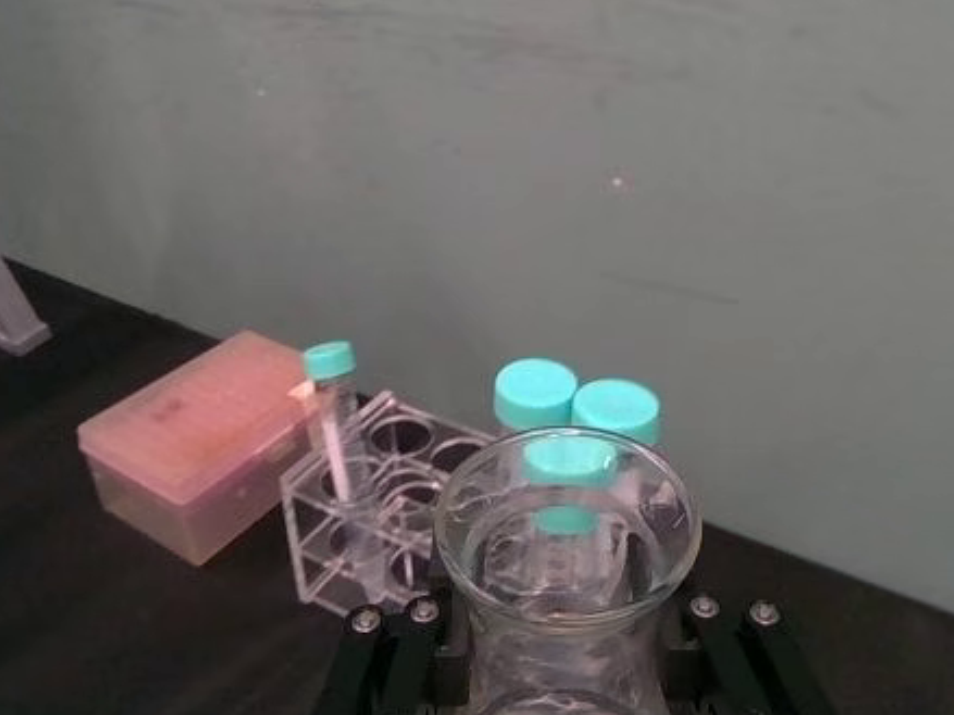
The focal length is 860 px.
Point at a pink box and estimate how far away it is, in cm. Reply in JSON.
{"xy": [187, 457], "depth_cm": 42.0}
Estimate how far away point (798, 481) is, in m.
0.75
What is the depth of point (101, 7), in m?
0.99
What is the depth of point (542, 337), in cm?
83.7
